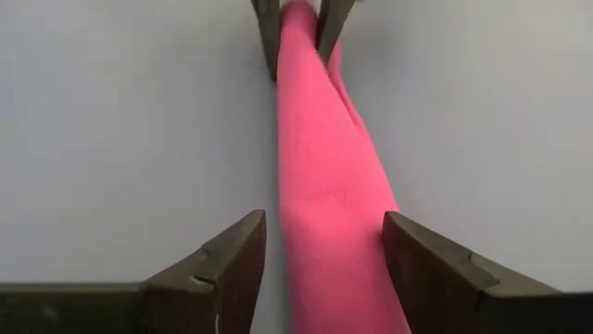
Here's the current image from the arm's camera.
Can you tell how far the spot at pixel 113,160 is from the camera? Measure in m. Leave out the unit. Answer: 0.15
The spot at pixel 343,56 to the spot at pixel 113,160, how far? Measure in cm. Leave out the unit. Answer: 16
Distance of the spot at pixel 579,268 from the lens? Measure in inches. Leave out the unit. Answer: 6
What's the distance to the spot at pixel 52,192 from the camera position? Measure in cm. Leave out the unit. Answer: 13
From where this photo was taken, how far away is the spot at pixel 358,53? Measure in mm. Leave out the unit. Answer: 214
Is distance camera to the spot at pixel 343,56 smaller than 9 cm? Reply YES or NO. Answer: NO
